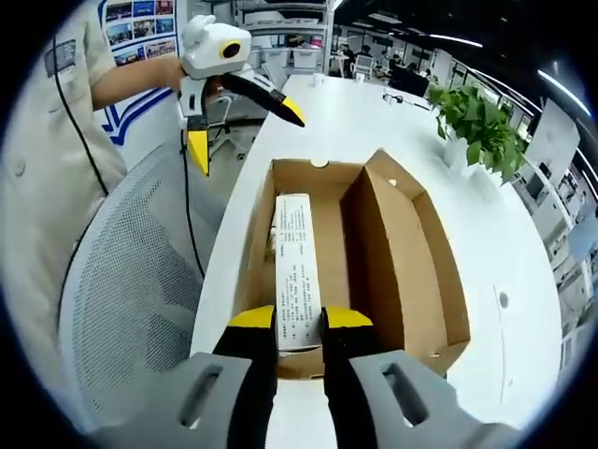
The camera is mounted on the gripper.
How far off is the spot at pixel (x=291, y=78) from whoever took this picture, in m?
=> That's 1.139 meters.
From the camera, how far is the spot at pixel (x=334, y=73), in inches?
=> Approximately 159.3 inches.
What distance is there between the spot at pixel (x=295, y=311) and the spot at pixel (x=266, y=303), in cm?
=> Approximately 15.1 centimeters.
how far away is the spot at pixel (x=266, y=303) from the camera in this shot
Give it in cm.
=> It's 24.4 centimeters away.
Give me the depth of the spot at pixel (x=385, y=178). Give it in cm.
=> The depth is 32.3 centimeters.
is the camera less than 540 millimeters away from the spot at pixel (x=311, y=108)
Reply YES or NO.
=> NO
